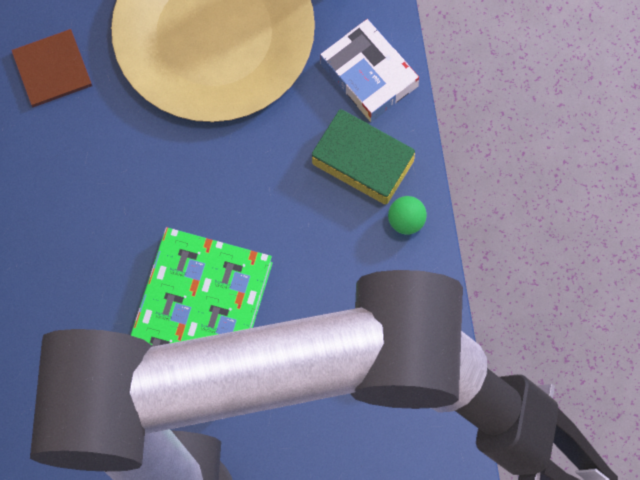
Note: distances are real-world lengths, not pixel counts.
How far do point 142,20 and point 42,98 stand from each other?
0.15m

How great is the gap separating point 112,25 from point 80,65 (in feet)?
0.19

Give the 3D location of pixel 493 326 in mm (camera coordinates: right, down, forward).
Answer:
(282, 141, 3043)

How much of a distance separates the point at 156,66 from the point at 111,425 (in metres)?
0.77

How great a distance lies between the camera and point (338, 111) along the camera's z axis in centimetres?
211.0

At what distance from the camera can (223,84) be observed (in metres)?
2.15

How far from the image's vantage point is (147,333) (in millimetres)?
2045

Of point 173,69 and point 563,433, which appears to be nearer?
point 563,433

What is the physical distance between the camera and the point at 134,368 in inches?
58.89

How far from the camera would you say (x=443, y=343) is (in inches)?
60.80

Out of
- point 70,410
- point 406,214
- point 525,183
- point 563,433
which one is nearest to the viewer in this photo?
point 70,410

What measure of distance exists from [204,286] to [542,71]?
1267 mm

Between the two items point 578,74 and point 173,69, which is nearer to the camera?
point 173,69

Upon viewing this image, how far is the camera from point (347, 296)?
6.827 ft

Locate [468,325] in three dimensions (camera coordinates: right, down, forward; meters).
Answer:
(0.164, 0.095, 2.069)

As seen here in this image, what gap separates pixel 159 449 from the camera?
1640mm

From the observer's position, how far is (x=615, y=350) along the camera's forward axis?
9.935 ft
